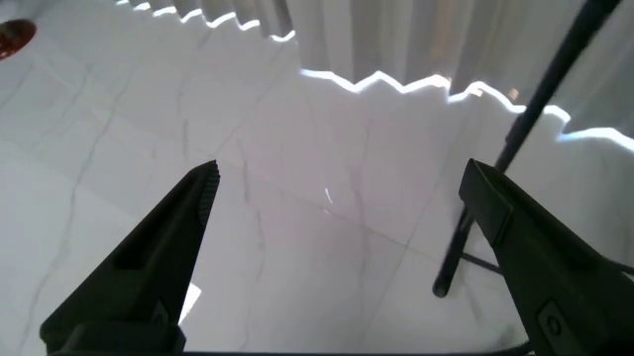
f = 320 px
The point at (475,268) and the point at (153,53) differ in depth, and the closer of them is the point at (475,268).
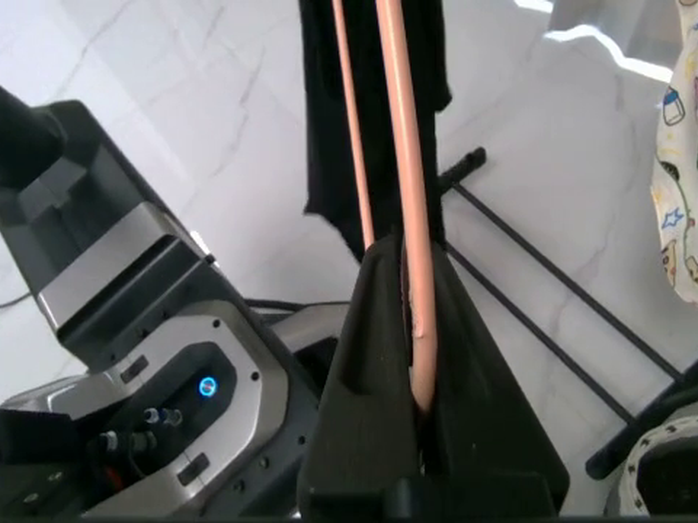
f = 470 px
The point at (524,87) and the point at (547,288) differ in depth, and the closer of them is the point at (547,288).
